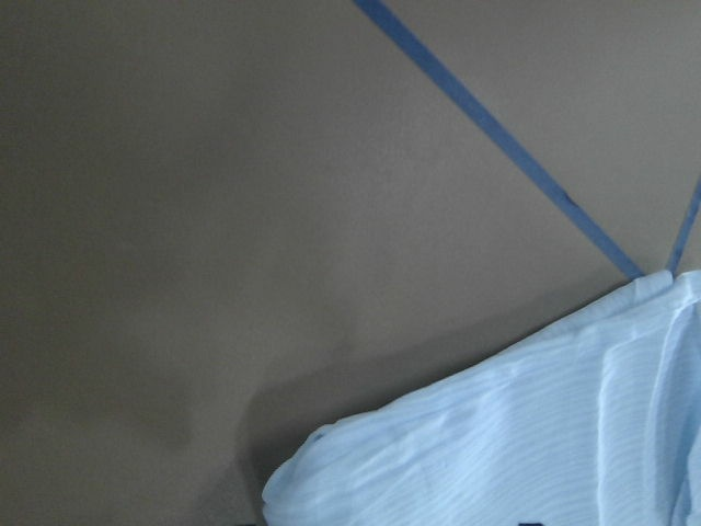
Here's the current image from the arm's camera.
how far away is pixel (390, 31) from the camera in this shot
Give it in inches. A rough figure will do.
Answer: About 8 inches
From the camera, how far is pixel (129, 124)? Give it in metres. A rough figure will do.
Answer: About 0.16 metres
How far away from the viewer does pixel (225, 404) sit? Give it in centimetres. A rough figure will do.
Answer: About 18 centimetres
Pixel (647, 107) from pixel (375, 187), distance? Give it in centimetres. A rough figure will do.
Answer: About 18 centimetres
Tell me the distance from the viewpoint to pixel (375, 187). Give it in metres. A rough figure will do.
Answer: About 0.21 metres
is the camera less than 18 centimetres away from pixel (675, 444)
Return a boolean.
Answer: False
